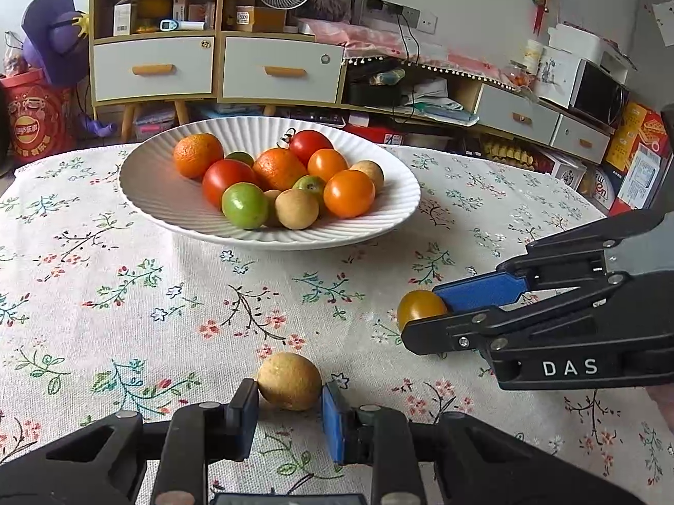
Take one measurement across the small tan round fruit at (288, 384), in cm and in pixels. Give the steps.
Real span: about 2.4 cm
Endpoints: (284, 409), (295, 353)
Span in the image = sqrt((295 - 284)^2 + (409 - 353)^2) = 57 px
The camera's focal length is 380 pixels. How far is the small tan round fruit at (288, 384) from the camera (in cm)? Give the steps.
Depth = focal length * real span / span in the image = 380 * 2.4 / 57 = 16.0 cm
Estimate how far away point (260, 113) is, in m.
1.124
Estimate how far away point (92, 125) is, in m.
1.020
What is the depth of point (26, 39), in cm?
73.6
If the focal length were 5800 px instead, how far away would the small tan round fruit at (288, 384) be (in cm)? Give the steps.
Depth = focal length * real span / span in the image = 5800 * 2.4 / 57 = 244.2 cm
